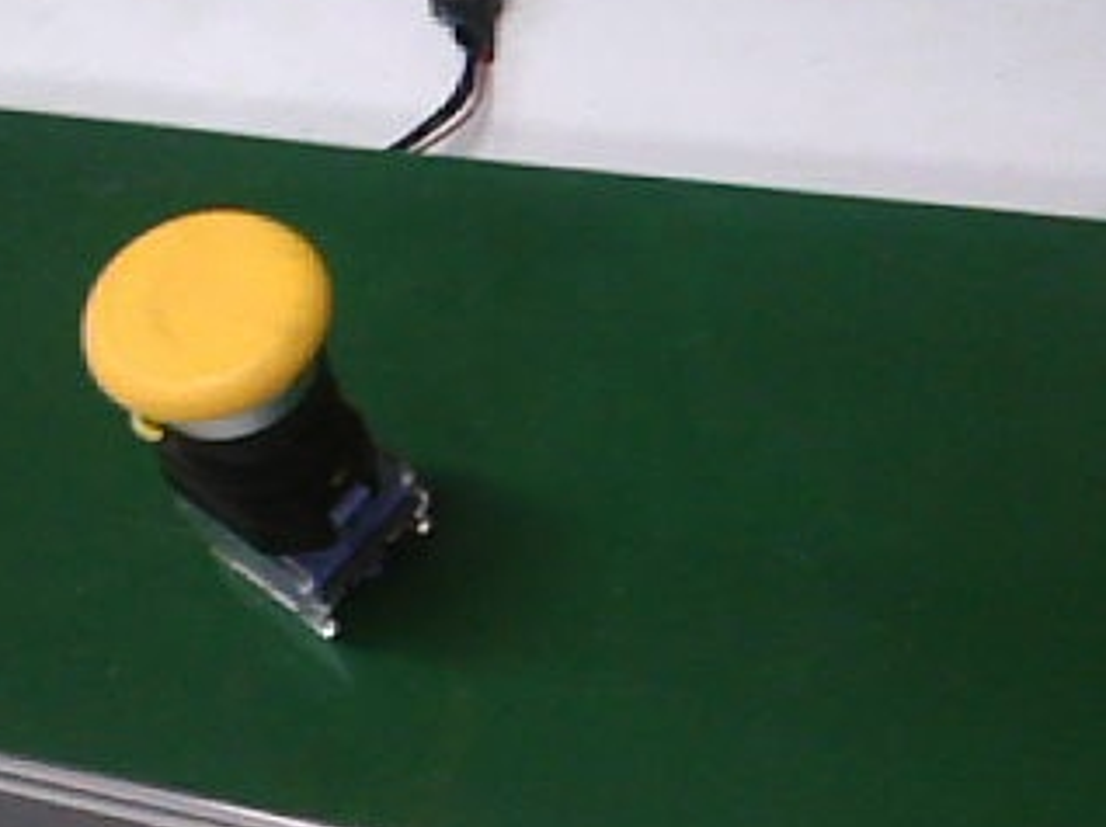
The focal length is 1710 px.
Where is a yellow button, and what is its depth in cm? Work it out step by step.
Position in the image: (206, 317)
Edges: (85, 336), (329, 295)
Apparent size = sqrt((329 - 85)**2 + (336 - 295)**2) = 247 px
Actual size ~ 3.4 cm
Depth = focal length * actual size / apparent size = 1710 * 3.4 / 247 = 23.5 cm
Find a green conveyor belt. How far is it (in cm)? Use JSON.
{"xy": [888, 543], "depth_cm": 29.6}
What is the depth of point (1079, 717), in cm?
27.5
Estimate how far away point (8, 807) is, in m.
0.325
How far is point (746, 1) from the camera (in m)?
0.461
